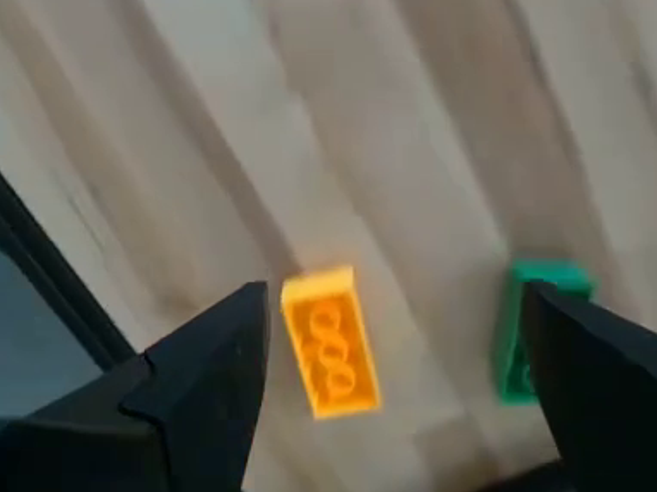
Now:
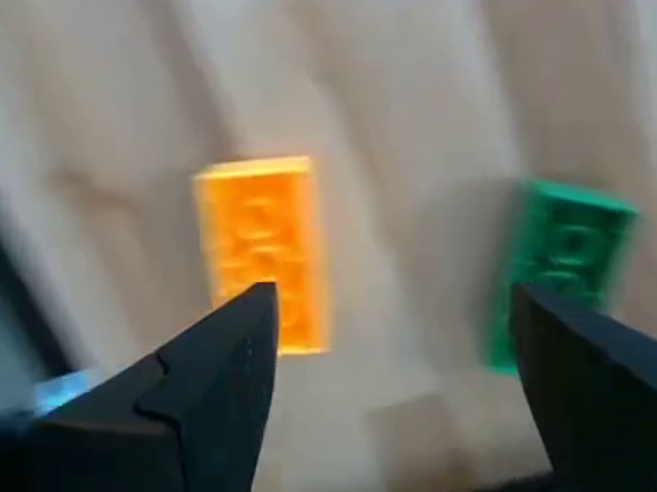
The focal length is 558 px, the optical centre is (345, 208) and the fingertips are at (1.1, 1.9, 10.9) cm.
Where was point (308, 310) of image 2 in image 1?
[366, 380]
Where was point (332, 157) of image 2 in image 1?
[370, 265]
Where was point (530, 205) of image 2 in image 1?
[517, 287]
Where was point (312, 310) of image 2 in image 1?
[369, 380]
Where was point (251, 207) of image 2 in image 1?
[319, 315]
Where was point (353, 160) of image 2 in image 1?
[386, 266]
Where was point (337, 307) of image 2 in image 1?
[384, 368]
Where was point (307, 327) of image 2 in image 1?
[367, 391]
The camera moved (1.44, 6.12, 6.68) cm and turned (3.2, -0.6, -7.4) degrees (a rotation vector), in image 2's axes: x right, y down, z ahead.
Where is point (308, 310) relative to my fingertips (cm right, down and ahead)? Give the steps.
In image 1: (366, 380)
Lens distortion: small
With the camera's turn undone = (366, 380) rotated by (-3.2, 0.6, 7.4) degrees = (347, 416)
Parallax in y = 416 - 310 = 106 px
Pixels from centre = 416 - 208 = 208 px
Depth = (focal length * move down - pixels from centre * move ahead) / parallax = (558 * 6.12 - 208 * 6.68) / 106 = (3414.96 - 1389.44) / 106 = 2025.52 / 106 = 19.1 cm
Right of the camera = (x - centre x) * depth / focal length = (308 - 345) * 19.1 / 558 = -1.3 cm
Down from the camera = (y - centre y) * depth / focal length = (310 - 208) * 19.1 / 558 = 3.5 cm
From the fingertips = (right, down, depth) - fingertips = (-1.3, 3.5, 19.1) - (1.1, 1.9, 10.9) = (-2.4, 1.6, 8.2) cm
If I closed now, would that point be between the fingertips? no
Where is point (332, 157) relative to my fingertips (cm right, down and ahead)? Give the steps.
In image 1: (370, 265)
Lens distortion: small
With the camera's turn undone = (370, 265) rotated by (-3.2, 0.6, 7.4) degrees = (366, 300)
Parallax in y = 300 - 157 = 143 px
Pixels from centre = 300 - 208 = 92 px
Depth = (focal length * move down - pixels from centre * move ahead) / parallax = (558 * 6.12 - 92 * 6.68) / 143 = (3414.96 - 614.56) / 143 = 2800.4 / 143 = 19.6 cm
Right of the camera = (x - centre x) * depth / focal length = (332 - 345) * 19.6 / 558 = -0.5 cm
Down from the camera = (y - centre y) * depth / focal length = (157 - 208) * 19.6 / 558 = -1.8 cm
From the fingertips = (right, down, depth) - fingertips = (-0.5, -1.8, 19.6) - (1.1, 1.9, 10.9) = (-1.6, -3.7, 8.7) cm
If I closed now, would that point be between the fingertips? no
